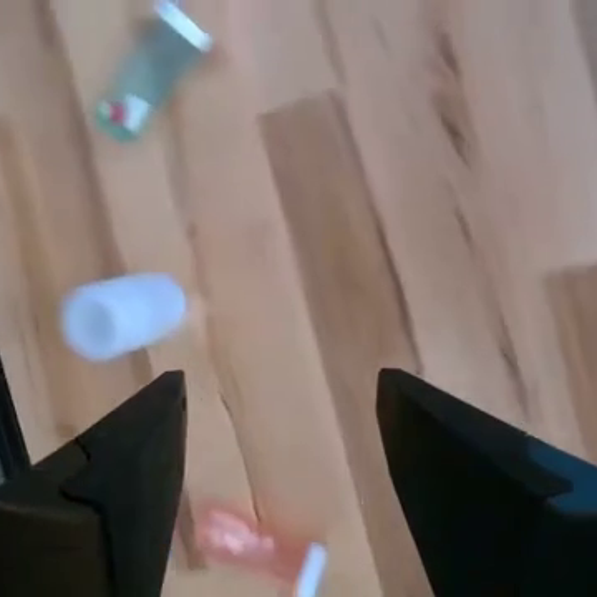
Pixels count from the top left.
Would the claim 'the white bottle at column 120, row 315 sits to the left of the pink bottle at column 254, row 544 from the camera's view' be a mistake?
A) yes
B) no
B
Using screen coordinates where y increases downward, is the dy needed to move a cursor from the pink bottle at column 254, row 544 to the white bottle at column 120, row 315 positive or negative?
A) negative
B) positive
A
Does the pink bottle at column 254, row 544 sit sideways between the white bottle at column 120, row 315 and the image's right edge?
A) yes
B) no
A
